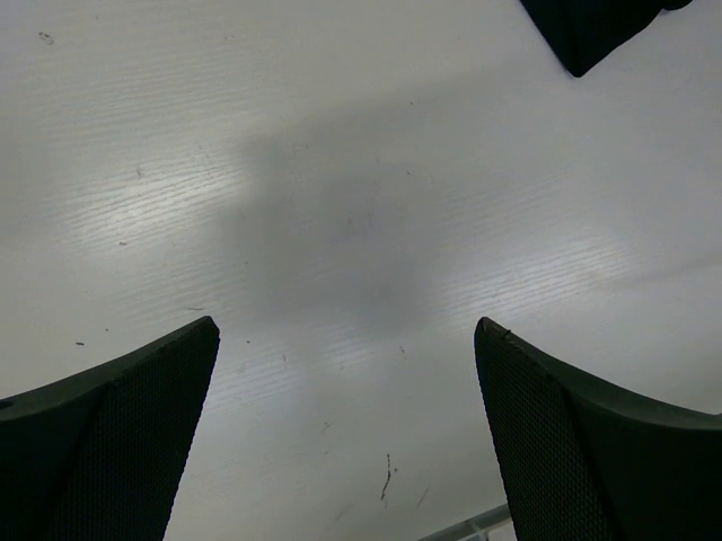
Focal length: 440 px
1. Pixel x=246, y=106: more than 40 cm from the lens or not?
No.
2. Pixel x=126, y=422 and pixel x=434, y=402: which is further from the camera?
Pixel x=434, y=402.
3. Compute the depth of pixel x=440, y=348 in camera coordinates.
32.8 cm.
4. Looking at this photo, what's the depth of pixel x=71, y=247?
26.0 cm.
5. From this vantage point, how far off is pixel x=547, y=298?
33.9 cm.
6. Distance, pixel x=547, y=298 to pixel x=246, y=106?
25.4 cm.
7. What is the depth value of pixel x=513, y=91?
29.9 cm.
